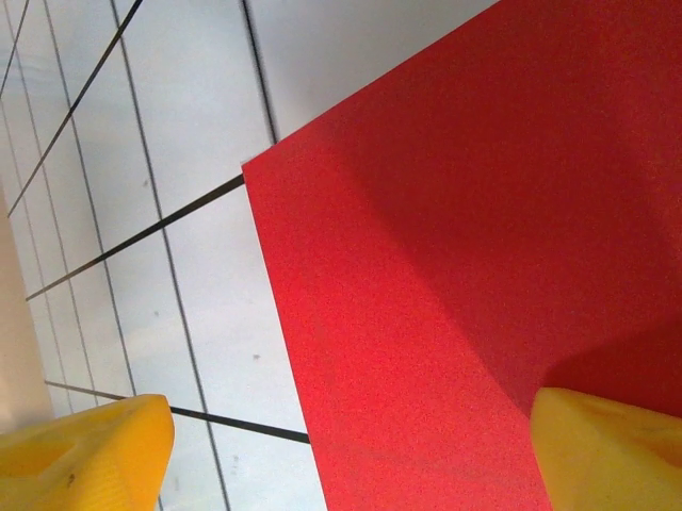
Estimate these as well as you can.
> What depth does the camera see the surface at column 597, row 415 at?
7.5 centimeters
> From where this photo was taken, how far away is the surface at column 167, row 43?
18.0 centimeters
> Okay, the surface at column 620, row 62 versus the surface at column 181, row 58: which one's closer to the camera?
The surface at column 620, row 62
